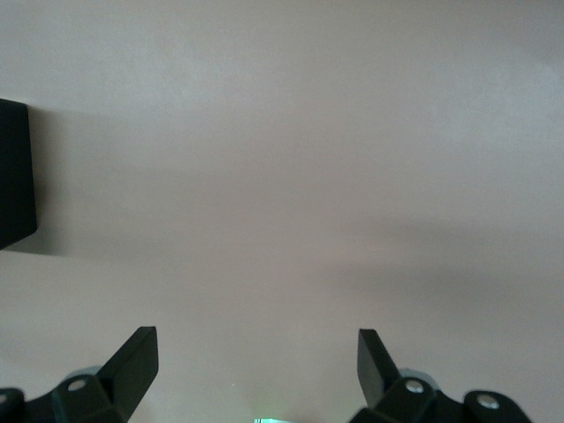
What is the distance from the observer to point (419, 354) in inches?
24.03

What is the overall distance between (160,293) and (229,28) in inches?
17.94

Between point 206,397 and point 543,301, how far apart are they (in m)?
0.632

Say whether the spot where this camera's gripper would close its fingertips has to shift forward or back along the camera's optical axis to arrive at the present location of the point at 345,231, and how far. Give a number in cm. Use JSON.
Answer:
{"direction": "forward", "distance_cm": 40.2}

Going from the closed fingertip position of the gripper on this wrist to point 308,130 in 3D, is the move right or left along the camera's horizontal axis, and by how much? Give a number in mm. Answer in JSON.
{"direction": "right", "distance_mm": 49}

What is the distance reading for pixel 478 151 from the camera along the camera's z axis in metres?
0.526

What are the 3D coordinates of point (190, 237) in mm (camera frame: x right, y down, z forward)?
(-160, 42, 583)

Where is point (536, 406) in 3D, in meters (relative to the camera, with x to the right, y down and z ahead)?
(0.462, 0.356, 0.621)

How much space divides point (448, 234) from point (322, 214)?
0.209 metres

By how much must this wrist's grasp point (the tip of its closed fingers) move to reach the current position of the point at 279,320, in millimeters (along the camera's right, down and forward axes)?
(3, 133, 446)

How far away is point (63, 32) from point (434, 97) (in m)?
0.577

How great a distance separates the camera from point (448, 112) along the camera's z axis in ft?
1.691

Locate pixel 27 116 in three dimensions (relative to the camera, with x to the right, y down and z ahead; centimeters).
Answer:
(-41.6, -15.6, 54.8)

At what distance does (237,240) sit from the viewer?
0.579 metres

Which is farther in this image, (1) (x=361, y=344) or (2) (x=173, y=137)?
(2) (x=173, y=137)

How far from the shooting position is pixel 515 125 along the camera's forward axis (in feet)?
1.687

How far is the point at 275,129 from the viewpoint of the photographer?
1.754 feet

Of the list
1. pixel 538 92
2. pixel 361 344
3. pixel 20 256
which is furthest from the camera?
pixel 20 256

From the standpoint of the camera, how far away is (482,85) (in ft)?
1.653

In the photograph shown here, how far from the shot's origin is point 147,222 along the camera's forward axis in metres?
0.581

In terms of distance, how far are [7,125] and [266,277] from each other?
1.523 ft

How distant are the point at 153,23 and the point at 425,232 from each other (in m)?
0.535

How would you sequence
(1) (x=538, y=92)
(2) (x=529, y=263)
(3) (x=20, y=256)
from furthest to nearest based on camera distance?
(3) (x=20, y=256), (2) (x=529, y=263), (1) (x=538, y=92)

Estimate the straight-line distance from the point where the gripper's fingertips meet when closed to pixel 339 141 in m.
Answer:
0.419

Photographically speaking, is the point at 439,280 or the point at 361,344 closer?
the point at 361,344

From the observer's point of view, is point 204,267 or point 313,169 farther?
point 204,267

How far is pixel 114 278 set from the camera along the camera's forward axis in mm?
609
